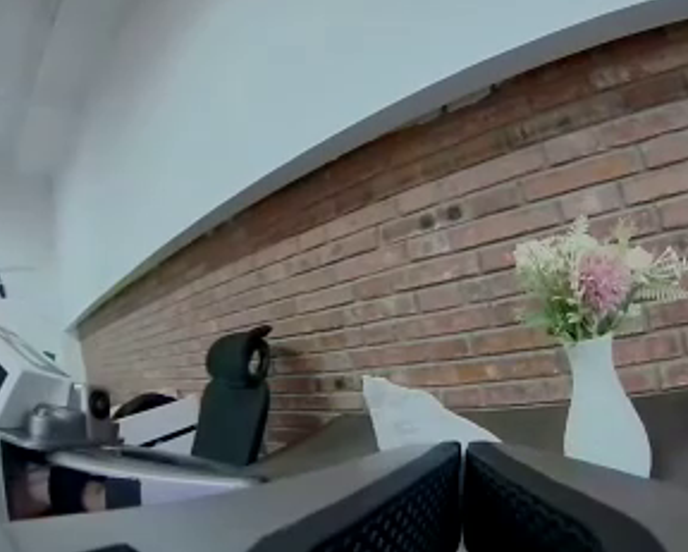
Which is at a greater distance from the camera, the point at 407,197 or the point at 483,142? The point at 407,197
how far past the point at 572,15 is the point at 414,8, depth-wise 205 mm
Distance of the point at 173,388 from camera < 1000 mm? No
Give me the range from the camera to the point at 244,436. 856 mm
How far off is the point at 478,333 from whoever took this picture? 721 mm
